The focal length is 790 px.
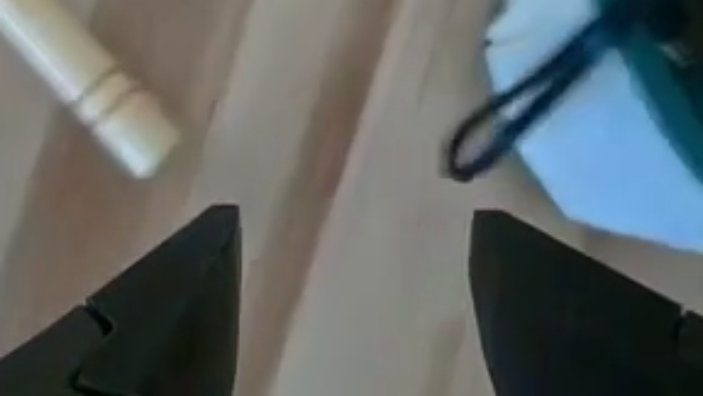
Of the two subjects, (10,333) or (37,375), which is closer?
(37,375)

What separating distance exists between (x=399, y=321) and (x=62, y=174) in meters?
0.116

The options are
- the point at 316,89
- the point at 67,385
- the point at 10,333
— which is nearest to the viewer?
the point at 67,385

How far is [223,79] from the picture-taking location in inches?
9.34

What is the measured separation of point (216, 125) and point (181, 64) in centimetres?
2.1

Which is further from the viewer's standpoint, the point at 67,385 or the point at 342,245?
the point at 342,245

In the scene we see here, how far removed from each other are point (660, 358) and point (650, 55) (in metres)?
0.103

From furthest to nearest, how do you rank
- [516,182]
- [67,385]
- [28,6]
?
[516,182], [28,6], [67,385]

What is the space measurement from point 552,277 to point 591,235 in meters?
0.206

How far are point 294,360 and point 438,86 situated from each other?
99 mm

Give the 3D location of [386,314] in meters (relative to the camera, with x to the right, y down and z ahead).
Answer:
(0.011, 0.037, 0.262)

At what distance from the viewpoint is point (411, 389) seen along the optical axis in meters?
0.267

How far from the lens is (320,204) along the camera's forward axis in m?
0.251

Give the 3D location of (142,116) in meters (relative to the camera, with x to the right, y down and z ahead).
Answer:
(-0.055, -0.022, 0.205)

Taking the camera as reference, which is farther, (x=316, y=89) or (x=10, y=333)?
(x=316, y=89)

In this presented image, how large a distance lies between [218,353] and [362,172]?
0.170m

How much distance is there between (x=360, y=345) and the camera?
26.0 cm

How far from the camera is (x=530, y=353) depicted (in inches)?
3.56

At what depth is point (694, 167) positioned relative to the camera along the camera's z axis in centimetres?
16.1

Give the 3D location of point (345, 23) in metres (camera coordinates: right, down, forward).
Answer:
(-0.002, -0.055, 0.247)

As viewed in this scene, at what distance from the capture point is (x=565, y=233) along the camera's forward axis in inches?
11.02

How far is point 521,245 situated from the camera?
96 mm

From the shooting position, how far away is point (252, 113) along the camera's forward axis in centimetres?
24.1
